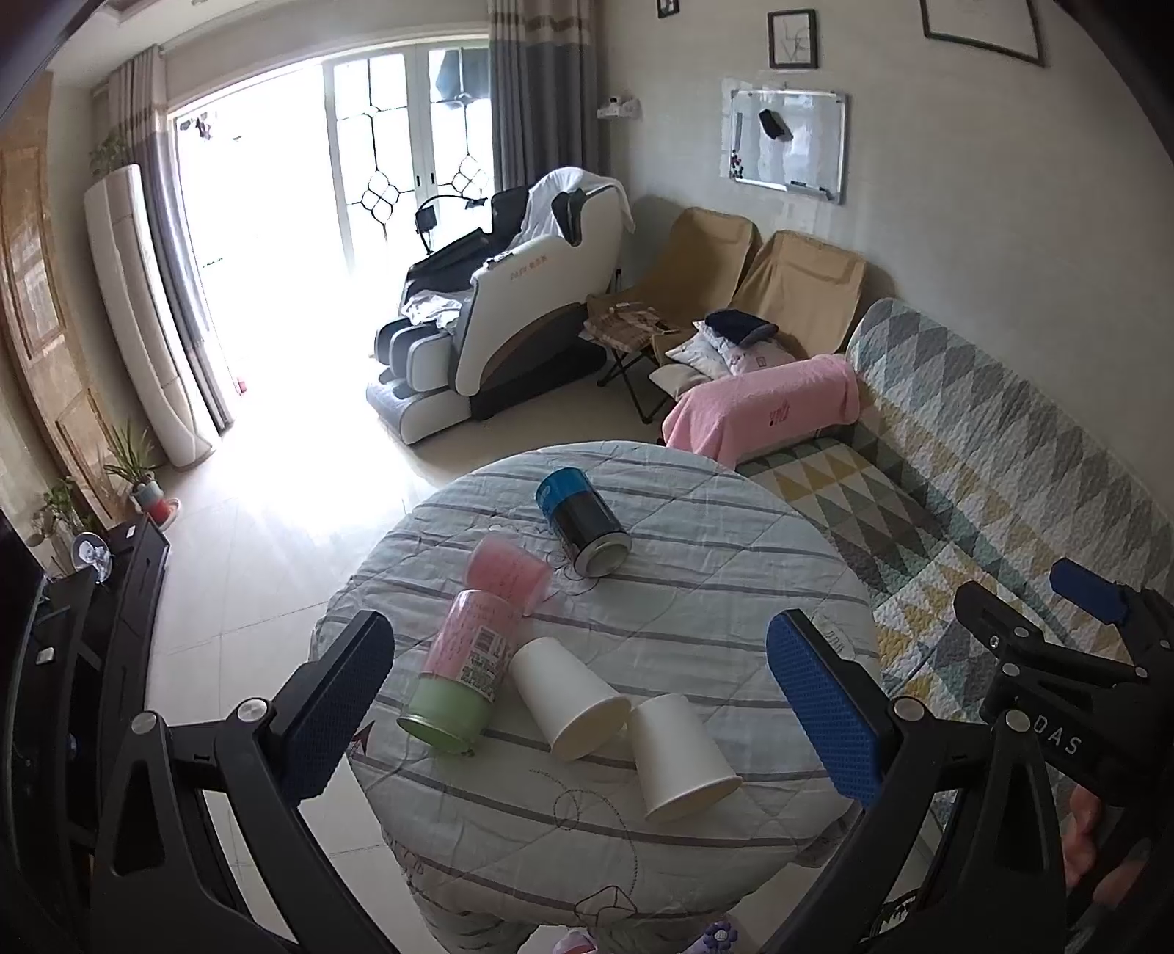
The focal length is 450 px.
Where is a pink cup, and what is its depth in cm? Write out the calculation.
Location: (511, 573)
Edge pixels: (472, 554), (544, 595)
Size in pixels = sqrt((544 - 472)**2 + (595 - 554)**2) = 83 px
Physical size ~ 7.9 cm
Distance = focal length * physical size / size in pixels = 450 * 7.9 / 83 = 42.8 cm
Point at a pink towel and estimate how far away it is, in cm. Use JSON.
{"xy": [764, 408], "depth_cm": 105.5}
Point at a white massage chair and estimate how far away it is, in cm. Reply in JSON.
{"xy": [514, 294], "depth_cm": 171.7}
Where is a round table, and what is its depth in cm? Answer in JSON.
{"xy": [698, 610], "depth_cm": 43.2}
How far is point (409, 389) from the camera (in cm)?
186.3
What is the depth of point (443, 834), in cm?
26.4
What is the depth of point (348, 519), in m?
1.566
